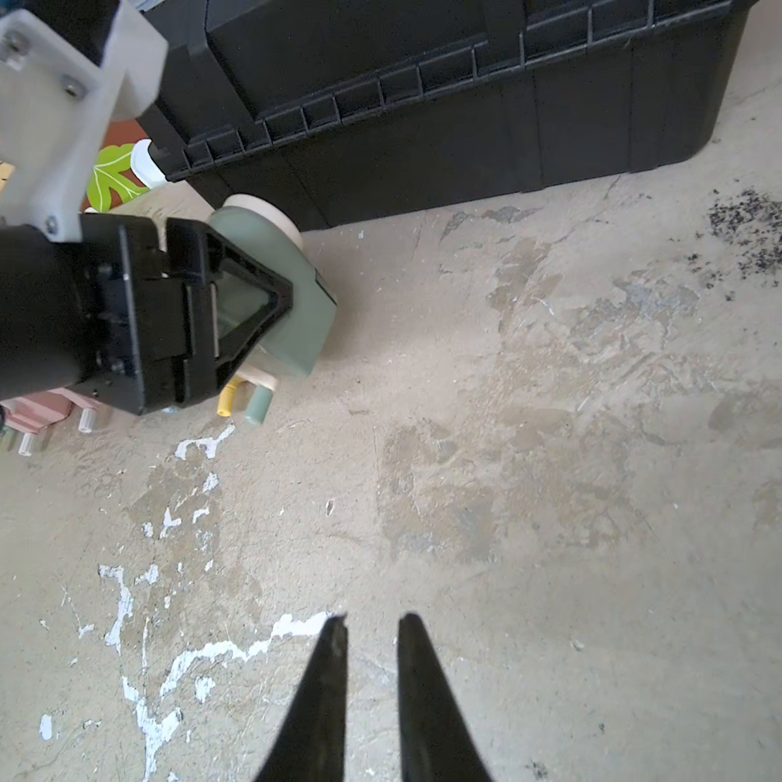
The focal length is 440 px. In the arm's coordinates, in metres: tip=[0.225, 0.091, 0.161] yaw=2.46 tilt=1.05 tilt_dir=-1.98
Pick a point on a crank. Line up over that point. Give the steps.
Crank: at (259, 406)
Going straight down, the gripper lands at: (501, 653)
Error right in the picture ≈ -0.125 m
Error up in the picture ≈ 0.128 m
Picture right, in the arm's axes = (cos(yaw), sin(yaw)) = (cos(2.46), sin(2.46)) = (-0.777, 0.630)
Picture up, in the arm's axes = (-sin(yaw), cos(yaw)) = (-0.630, -0.777)
Move = error right * picture right + error up * picture up = -0.125 * (-0.777, 0.630) + 0.128 * (-0.630, -0.777) = (0.016, -0.178) m
New position = tip + move = (0.225, 0.091) + (0.016, -0.178) = (0.241, -0.087) m
Length of the move = sqrt(0.016^2 + (-0.178)^2) = 0.179 m
Lined up before moving (within 0.02 m)? 0.179 >= 0.02, so no
